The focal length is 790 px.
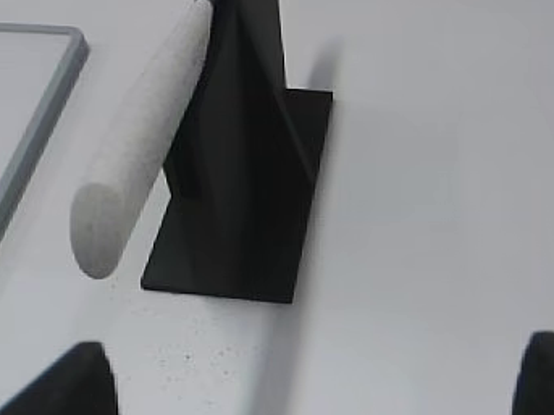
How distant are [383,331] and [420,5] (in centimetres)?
26.1

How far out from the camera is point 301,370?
1.207 ft

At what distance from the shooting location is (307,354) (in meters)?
0.373

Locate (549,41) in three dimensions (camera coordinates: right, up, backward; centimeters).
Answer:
(17.6, 10.7, -50.6)

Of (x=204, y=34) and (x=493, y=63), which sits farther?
(x=493, y=63)

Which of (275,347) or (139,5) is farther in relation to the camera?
(139,5)

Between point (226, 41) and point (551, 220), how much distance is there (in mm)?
196

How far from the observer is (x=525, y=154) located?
44.4 centimetres

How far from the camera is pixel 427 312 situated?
38.2 centimetres

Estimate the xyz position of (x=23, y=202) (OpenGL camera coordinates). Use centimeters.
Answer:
(-14.1, 0.2, -45.4)

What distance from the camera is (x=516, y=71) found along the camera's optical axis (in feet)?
1.609

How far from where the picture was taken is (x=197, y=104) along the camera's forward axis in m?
0.317

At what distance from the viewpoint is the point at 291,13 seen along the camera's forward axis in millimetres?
547

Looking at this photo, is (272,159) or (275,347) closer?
(275,347)

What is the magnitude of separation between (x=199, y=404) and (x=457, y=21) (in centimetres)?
31.2

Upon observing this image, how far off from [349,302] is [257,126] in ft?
0.325

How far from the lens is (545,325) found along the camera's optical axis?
1.217 ft

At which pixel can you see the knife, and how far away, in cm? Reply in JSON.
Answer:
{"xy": [139, 139], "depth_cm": 26.7}
